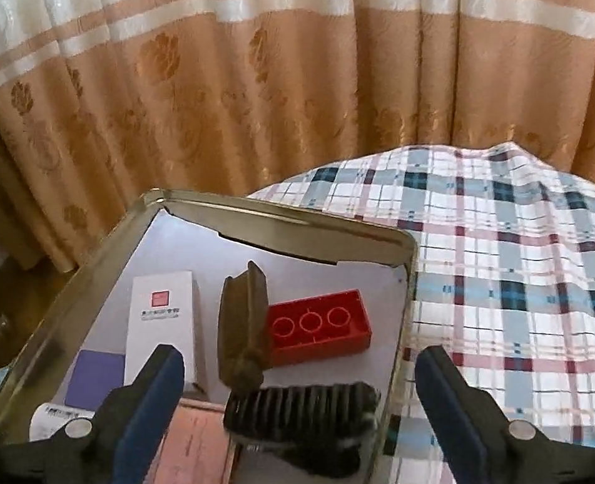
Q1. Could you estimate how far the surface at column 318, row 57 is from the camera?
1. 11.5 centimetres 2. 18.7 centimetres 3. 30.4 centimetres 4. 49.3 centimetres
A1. 4. 49.3 centimetres

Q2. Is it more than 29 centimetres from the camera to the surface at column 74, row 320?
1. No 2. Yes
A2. 1. No

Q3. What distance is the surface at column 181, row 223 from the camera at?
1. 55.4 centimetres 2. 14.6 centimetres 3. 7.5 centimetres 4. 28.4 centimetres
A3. 4. 28.4 centimetres

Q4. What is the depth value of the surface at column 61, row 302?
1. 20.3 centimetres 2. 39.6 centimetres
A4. 1. 20.3 centimetres

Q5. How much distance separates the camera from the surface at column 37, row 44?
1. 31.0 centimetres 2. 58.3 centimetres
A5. 2. 58.3 centimetres

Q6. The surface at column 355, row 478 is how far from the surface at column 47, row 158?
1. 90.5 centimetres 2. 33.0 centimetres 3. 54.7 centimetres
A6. 1. 90.5 centimetres

